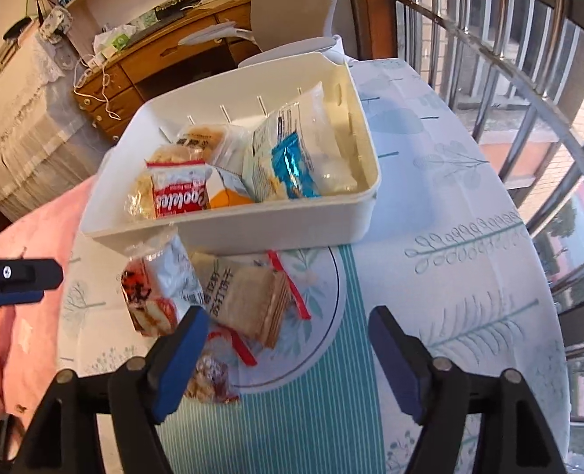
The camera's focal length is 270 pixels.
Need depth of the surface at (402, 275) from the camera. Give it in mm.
234 millimetres

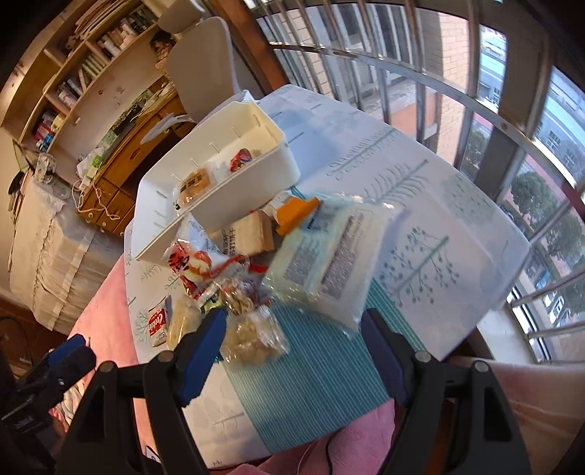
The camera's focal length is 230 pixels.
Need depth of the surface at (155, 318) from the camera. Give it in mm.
349 millimetres

